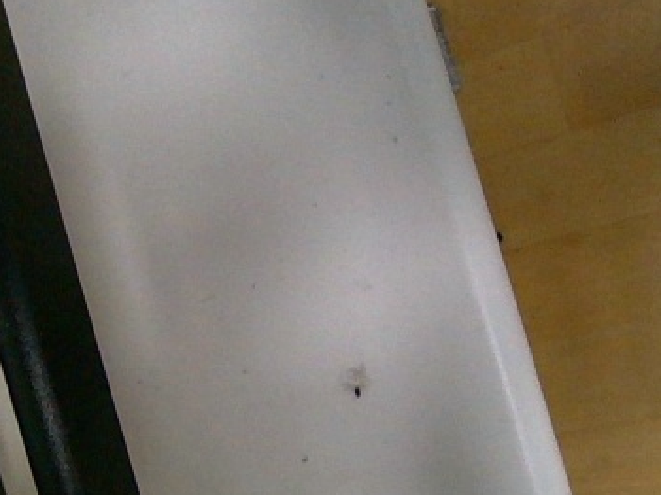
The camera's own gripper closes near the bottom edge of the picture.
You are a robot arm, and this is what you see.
Work out whether, in its camera frame, the gripper shifts up or down to point straight at the handle at (48,344).
Answer:
up
Relative to the hand, does the handle at (48,344) fall on the left or right?
Answer:
left
What depth does the camera see the handle at (48,344) at?
Answer:
approx. 8.9 cm
